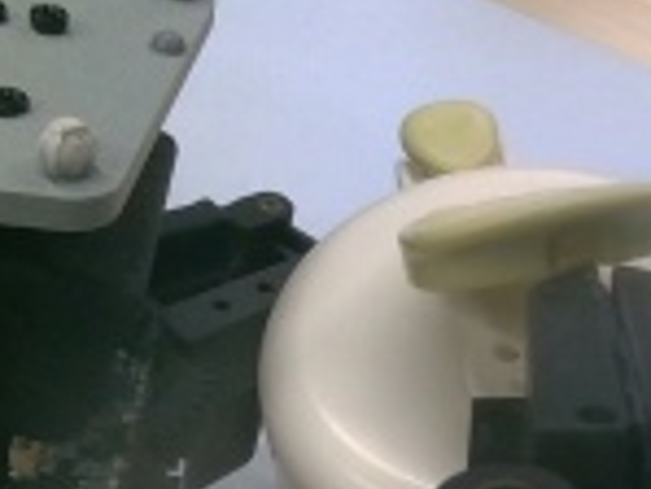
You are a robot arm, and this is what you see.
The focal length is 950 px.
- depth of the pale yellow lever near (548, 233)
- 9.7 centimetres.
- I'd like the distance from the camera to the spot at (54, 237).
- 11.2 centimetres.
- How much farther from the camera is the spot at (93, 434) than the spot at (107, 163)?
- 3.5 centimetres.
- Between the pale yellow lever near (548, 233) and the spot at (356, 50), what's the distance?
- 32.8 centimetres.
- quick q: the spot at (76, 290) farther from cam than the spot at (329, 198)? Reply YES or NO.
- NO.
- What's the camera depth reading for the spot at (452, 63)?
- 39.9 centimetres.
- So how far away from us is the spot at (356, 50) in this picture?
- 41.5 centimetres.
- Estimate, in the real 3D scene, the distance from the spot at (93, 434) to the spot at (76, 290).
- 3.4 centimetres.
